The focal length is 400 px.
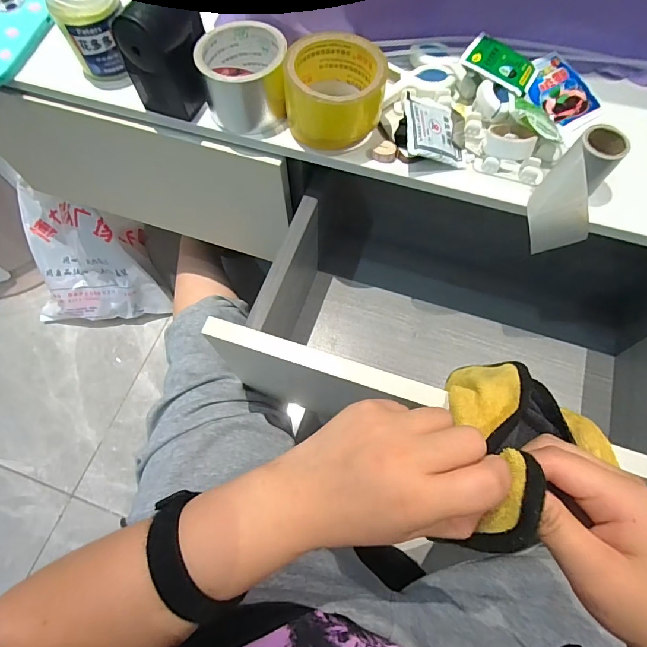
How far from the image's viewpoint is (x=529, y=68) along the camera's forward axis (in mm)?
421

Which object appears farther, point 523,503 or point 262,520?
point 262,520

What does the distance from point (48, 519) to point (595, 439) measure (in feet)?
2.729

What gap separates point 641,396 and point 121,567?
21.08 inches

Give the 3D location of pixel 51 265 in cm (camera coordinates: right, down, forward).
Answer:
(-53.3, -11.5, 77.9)

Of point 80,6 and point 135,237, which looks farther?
point 135,237

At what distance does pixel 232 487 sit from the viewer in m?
0.238

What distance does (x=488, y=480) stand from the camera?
18.4 centimetres

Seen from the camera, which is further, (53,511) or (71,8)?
(53,511)

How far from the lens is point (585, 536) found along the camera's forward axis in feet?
0.633

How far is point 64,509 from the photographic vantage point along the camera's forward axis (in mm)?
704

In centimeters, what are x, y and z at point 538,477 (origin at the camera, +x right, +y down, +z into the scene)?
(10.7, 7.6, 19.7)

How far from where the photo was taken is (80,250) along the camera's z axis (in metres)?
0.759

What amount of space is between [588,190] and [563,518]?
0.300 metres

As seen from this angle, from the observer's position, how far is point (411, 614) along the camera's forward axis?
37.3 cm

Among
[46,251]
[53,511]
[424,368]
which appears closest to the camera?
[424,368]

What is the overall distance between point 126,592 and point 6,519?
674 millimetres

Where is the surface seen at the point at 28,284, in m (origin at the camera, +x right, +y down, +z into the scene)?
(-0.644, -0.085, 0.869)

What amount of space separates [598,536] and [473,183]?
0.321 m

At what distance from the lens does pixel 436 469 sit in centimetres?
19.3

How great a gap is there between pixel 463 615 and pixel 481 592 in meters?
0.039

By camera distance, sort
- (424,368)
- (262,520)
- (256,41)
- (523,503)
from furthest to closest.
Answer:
(424,368) > (256,41) > (262,520) > (523,503)

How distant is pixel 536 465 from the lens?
204 mm
